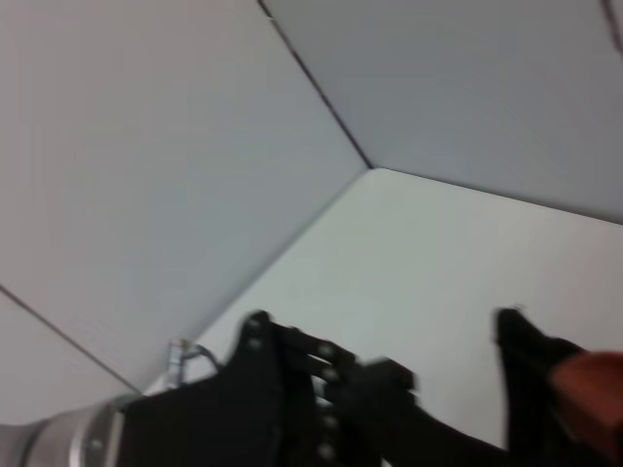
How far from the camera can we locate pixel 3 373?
640 millimetres

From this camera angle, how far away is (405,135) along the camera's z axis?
0.651 m

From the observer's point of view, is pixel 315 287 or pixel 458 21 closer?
pixel 458 21

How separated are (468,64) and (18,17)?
16.58 inches

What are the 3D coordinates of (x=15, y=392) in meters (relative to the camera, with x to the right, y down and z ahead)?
(-0.331, 0.172, 0.650)

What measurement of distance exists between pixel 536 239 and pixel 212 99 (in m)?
0.382

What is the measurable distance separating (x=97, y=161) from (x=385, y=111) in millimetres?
314

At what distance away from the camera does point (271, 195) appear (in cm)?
73.8

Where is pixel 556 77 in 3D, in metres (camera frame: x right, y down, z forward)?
(0.169, -0.112, 0.422)

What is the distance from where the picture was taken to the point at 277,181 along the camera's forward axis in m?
0.738

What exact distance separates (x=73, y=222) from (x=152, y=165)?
10.3 centimetres

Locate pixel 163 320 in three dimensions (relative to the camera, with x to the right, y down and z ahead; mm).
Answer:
(-187, 103, 712)

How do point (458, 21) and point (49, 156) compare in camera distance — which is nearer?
point (458, 21)

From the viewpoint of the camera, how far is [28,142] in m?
0.596

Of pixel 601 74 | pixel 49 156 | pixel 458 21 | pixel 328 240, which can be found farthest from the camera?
pixel 328 240

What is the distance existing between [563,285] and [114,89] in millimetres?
475

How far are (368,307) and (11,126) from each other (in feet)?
1.293

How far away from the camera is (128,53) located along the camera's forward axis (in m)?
0.620

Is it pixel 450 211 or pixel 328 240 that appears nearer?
pixel 450 211

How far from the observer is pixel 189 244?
703 mm

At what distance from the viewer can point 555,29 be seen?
0.392 metres

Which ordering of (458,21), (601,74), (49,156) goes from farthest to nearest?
(49,156)
(458,21)
(601,74)

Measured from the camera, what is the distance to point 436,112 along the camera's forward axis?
571 millimetres
